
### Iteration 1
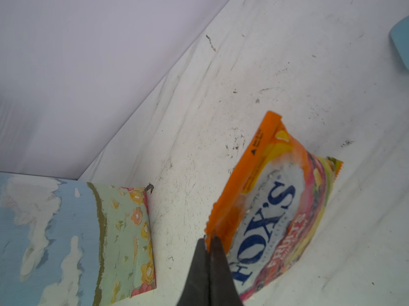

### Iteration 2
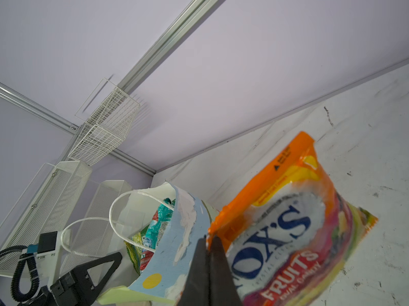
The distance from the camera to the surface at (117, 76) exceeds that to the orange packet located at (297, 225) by 437 millimeters.
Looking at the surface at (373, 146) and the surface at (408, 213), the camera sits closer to the surface at (408, 213).
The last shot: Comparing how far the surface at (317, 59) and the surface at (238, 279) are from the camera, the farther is the surface at (317, 59).
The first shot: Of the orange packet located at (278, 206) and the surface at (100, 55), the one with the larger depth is the surface at (100, 55).
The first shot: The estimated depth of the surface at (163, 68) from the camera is 530 millimeters.
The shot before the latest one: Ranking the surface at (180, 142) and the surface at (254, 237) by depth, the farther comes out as the surface at (180, 142).
